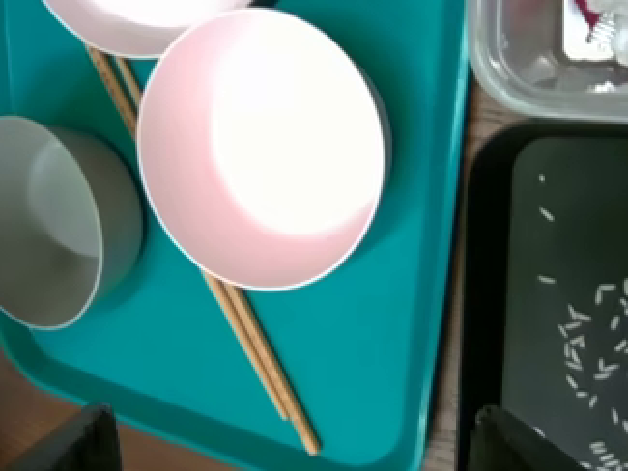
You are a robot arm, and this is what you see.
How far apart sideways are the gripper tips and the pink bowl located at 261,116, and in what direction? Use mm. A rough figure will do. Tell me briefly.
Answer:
Something like 16 millimeters left.
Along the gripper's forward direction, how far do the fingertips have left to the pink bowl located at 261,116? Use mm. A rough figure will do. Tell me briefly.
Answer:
221 millimeters more.
